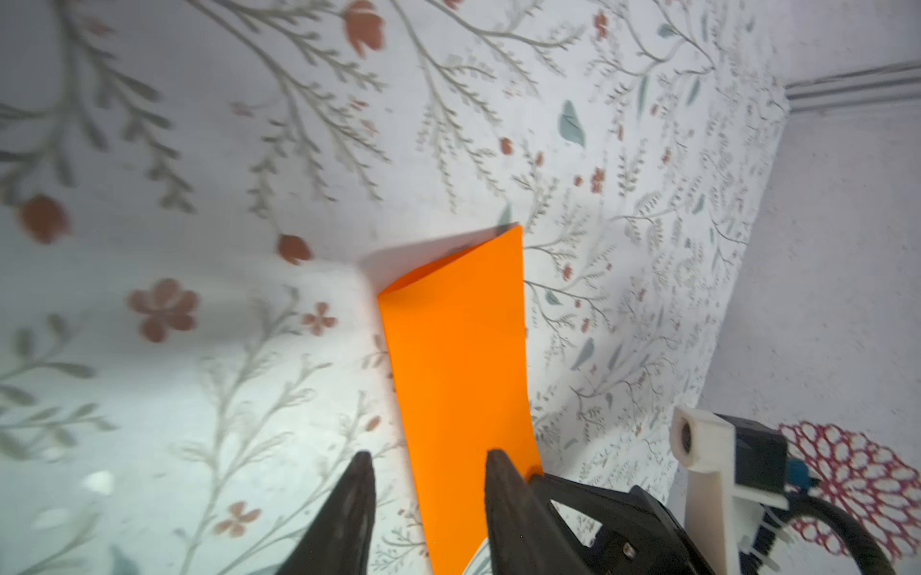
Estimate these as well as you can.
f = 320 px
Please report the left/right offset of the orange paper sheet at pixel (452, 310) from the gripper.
1.1 cm to the right

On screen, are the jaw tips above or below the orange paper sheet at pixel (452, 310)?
below

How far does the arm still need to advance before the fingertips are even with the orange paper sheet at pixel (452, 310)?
7.6 cm

